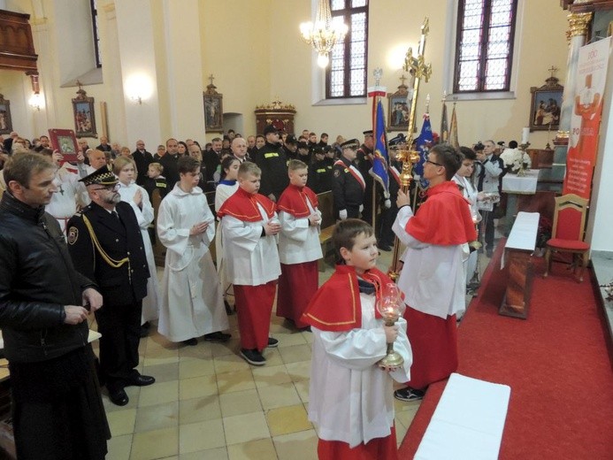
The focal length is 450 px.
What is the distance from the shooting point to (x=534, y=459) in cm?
298

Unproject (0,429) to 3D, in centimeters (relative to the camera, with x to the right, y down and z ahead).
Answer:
(-194, 126, 286)

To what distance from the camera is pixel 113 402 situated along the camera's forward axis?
3.77 meters

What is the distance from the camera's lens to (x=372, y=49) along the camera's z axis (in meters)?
14.1

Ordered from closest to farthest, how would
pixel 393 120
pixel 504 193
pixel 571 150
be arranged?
pixel 571 150, pixel 504 193, pixel 393 120

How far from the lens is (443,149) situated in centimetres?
358

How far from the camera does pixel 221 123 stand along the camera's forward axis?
1411 centimetres

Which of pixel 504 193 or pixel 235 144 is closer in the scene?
pixel 235 144

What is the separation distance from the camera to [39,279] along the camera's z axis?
2.30 metres

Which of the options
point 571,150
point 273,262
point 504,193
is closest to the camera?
point 273,262

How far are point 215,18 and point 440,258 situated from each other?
12.6 meters

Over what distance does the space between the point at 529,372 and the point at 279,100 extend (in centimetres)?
1386

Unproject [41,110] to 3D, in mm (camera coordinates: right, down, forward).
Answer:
(-9751, -4404, 16594)

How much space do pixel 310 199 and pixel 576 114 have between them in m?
5.09

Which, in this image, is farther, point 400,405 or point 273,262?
point 273,262

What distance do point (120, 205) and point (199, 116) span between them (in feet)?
31.8

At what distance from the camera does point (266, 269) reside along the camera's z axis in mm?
4285

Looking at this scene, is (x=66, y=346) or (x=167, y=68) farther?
(x=167, y=68)

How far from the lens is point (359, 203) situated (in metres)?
7.50

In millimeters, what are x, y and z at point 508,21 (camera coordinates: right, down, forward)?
(5638, -5824, 12625)

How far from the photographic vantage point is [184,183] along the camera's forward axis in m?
4.37

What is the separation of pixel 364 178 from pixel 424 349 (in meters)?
4.97

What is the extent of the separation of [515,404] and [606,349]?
1.59 metres
